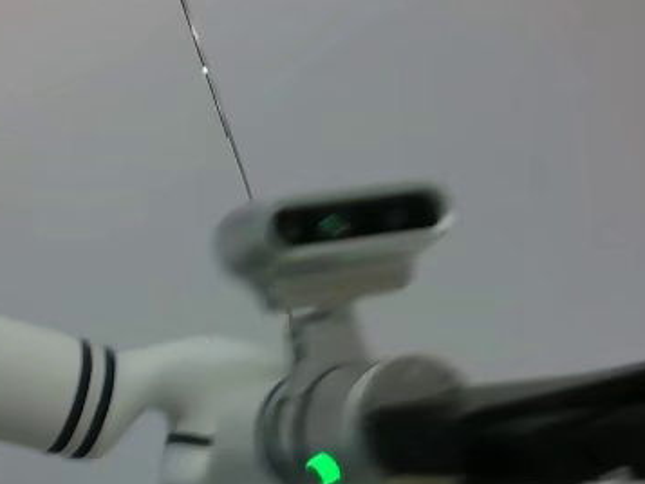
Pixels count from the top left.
point 149,176 z-depth:
33 inches
point 280,87 depth (from camera):
34 inches
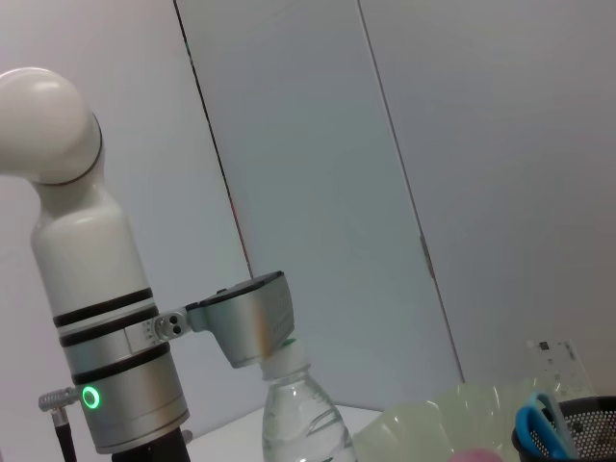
point 523,281 z-depth:
21 inches
point 411,184 depth (from camera):
24 inches
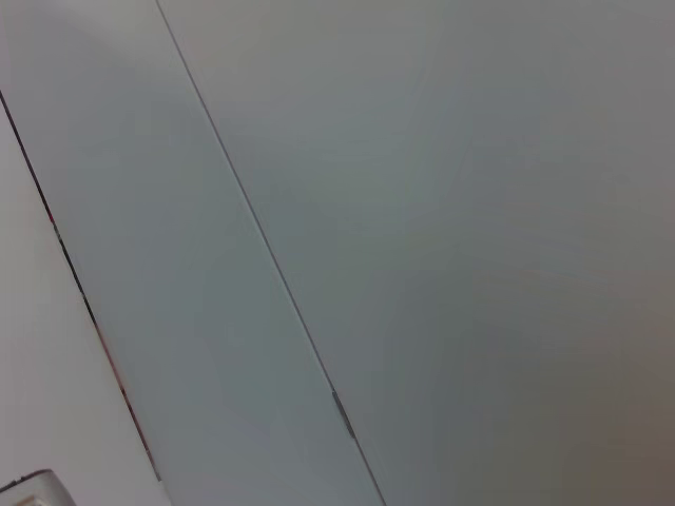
point 207,198 z-depth:
26 inches
point 534,18 depth (from camera):
16 inches
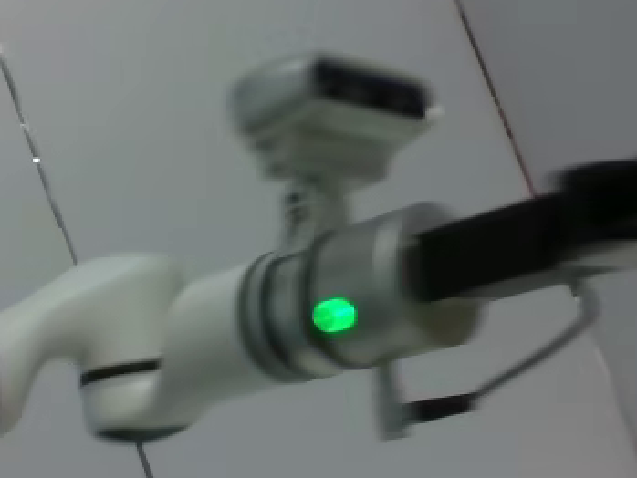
point 464,84 z-depth:
39 inches
point 174,44 depth (from camera):
36 inches
